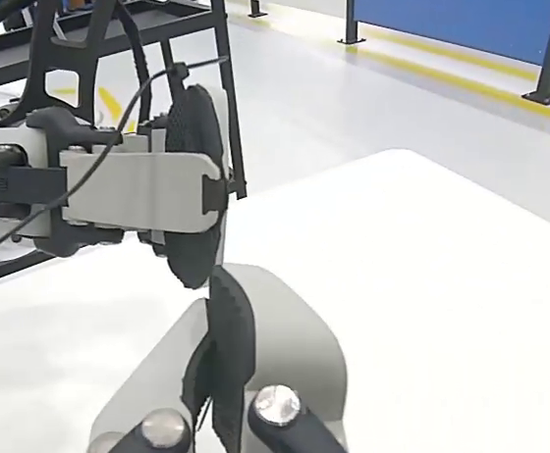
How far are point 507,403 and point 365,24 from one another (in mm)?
2219

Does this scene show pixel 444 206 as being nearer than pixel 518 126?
Yes

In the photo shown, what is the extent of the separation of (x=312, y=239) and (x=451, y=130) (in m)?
1.34

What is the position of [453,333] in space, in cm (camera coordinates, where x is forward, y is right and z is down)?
(41.1, 14.7, 8.9)

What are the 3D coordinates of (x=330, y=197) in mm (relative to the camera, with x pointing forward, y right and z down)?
(573, 61, -35)

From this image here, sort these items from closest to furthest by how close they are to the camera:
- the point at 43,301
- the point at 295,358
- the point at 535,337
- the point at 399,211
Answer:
the point at 295,358
the point at 535,337
the point at 43,301
the point at 399,211

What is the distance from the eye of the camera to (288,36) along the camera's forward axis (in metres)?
2.67

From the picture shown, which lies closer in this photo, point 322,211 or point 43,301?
point 43,301

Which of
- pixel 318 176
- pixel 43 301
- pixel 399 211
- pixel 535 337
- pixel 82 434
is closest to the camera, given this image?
pixel 82 434

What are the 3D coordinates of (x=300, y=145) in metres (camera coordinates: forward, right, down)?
(1.726, 0.077, -0.290)

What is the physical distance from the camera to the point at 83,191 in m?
0.14

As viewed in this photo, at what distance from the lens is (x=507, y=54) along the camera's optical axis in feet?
5.68

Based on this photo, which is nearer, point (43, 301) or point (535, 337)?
point (535, 337)

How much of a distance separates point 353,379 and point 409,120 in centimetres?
153.4

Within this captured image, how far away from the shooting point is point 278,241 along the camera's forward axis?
51.8 centimetres

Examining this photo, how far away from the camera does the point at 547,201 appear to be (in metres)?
1.39

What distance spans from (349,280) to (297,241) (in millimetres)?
77

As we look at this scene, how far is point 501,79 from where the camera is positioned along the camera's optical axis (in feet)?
6.05

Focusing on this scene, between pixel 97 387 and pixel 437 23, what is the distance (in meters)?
1.94

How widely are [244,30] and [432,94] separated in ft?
4.53

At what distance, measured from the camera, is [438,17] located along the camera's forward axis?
190.0 centimetres

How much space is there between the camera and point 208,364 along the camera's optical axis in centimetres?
10.0

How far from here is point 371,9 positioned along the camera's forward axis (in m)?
2.14
